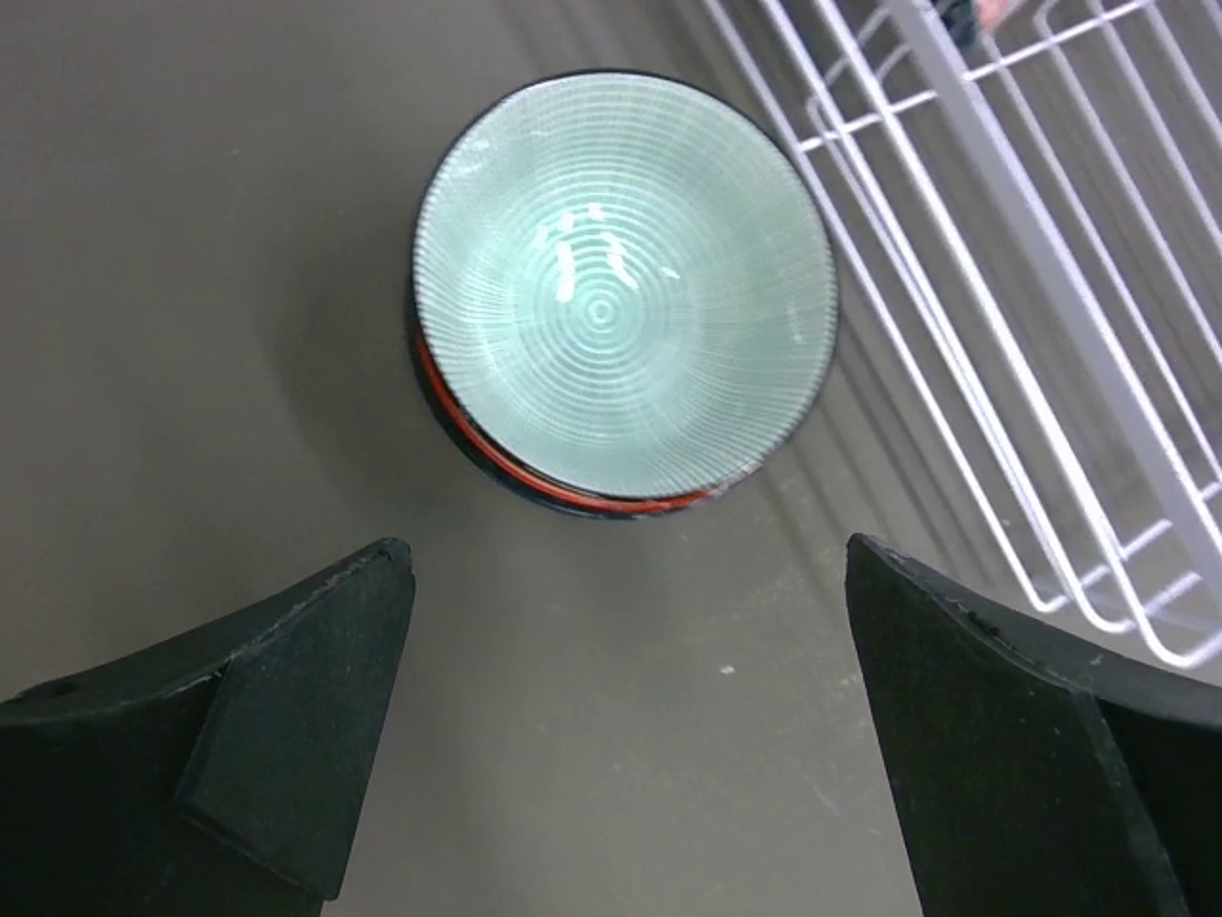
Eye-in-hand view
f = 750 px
Prompt: Not the length, the width: how wide is the pale green bowl located at (625, 272)?
Response: 11.0 centimetres

Prompt: I'd like the distance from the camera to the pale green bowl located at (625, 272).
Response: 21.9 centimetres

